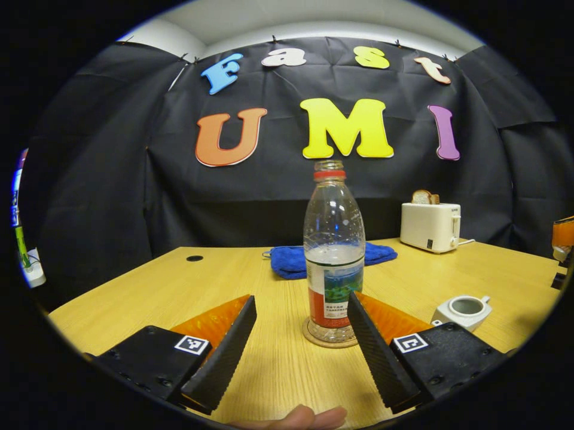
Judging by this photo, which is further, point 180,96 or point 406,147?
point 180,96

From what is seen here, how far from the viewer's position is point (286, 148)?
23.24 inches

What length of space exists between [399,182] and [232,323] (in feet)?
2.138

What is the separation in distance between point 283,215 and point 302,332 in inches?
17.71

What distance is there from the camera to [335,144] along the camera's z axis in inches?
22.45

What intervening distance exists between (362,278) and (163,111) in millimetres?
1010

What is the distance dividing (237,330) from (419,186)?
2.350ft

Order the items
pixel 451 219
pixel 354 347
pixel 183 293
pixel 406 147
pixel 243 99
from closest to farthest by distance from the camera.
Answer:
pixel 354 347
pixel 183 293
pixel 451 219
pixel 406 147
pixel 243 99

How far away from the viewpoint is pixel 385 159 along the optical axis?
1.834ft

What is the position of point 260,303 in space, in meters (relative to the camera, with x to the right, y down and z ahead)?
(-0.042, 0.146, 0.252)

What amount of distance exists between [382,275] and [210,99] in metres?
0.941

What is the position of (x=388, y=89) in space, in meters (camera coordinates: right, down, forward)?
(0.401, -0.602, 0.548)

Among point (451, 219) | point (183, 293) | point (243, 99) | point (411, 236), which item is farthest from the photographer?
point (243, 99)

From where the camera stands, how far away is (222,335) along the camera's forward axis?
8.3 cm

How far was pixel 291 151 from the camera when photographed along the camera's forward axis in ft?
1.931

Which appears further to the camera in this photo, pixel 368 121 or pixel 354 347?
pixel 368 121

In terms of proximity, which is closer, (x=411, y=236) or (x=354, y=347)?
(x=354, y=347)

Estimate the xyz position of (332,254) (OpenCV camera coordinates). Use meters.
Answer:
(0.034, 0.034, 0.141)

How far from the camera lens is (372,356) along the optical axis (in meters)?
0.068

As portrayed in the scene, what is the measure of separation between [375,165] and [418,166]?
7.23 inches

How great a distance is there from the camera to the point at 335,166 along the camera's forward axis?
14.9cm

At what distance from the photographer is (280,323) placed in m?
0.198

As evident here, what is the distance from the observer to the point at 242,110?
622 millimetres
